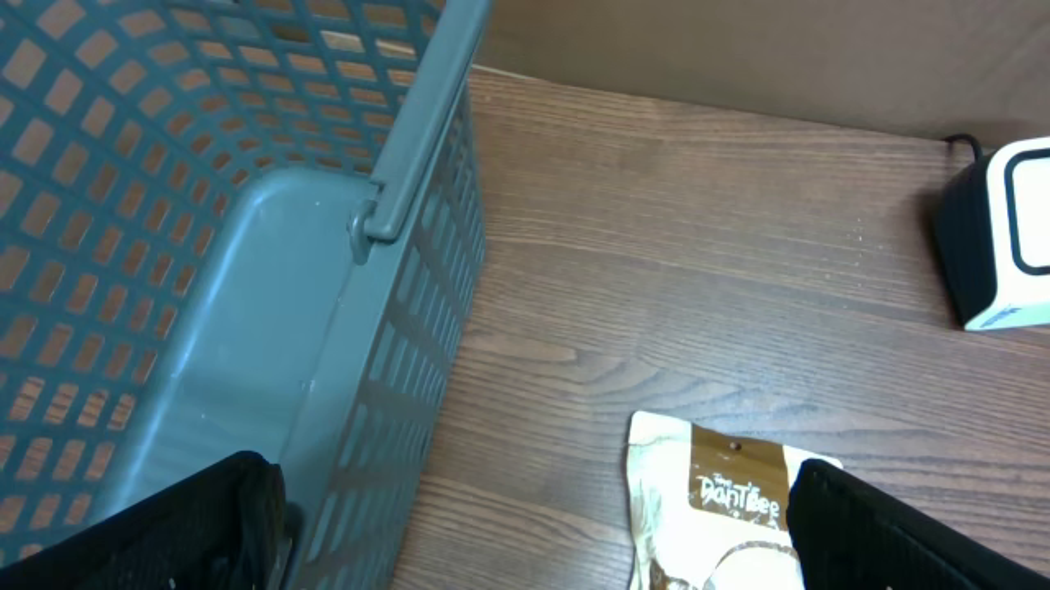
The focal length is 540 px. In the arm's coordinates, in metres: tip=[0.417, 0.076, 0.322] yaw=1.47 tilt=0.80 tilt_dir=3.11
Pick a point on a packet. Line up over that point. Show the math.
Packet: pixel (709, 477)
Going straight down, the gripper lands at: (556, 485)
Offset right in the picture ~ 0.107 m
Offset up in the picture ~ 0.005 m
Picture right, in the arm's axes = (cos(yaw), sin(yaw)) = (cos(1.47), sin(1.47)) = (0.101, 0.995)
Picture up, in the arm's axes = (-sin(yaw), cos(yaw)) = (-0.995, 0.101)
Move = offset right * picture right + offset up * picture up = 0.107 * (0.101, 0.995) + 0.005 * (-0.995, 0.101) = (0.006, 0.107) m
New position = tip + move = (0.417, 0.076) + (0.006, 0.107) = (0.423, 0.183) m
Length of the move = sqrt(0.006**2 + 0.107**2) = 0.107 m
Lined up before moving (within 0.02 m)? 0.107 >= 0.02, so no
